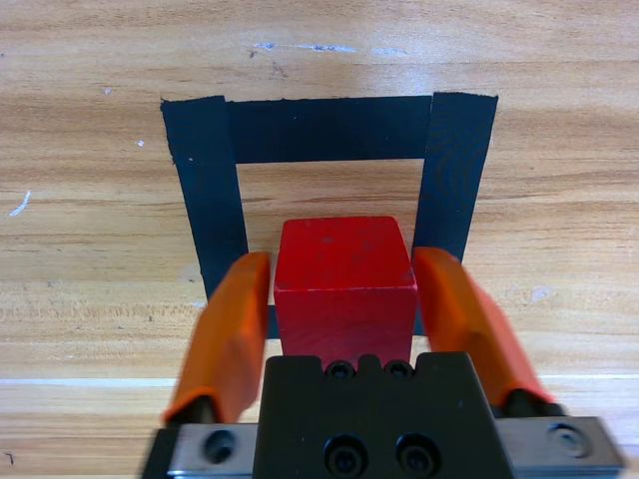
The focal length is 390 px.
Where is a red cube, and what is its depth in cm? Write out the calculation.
Pixel: (344, 291)
Opposite edges: (275, 294), (415, 289)
Size in pixels = √((415 − 275)² + (294 − 289)²) = 140 px
Physical size ≈ 3.8 cm
Depth = focal length × physical size ÷ size in pixels = 390 × 3.8 ÷ 140 = 10.6 cm
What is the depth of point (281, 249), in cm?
12.5
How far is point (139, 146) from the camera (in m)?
0.13
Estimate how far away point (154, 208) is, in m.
0.14
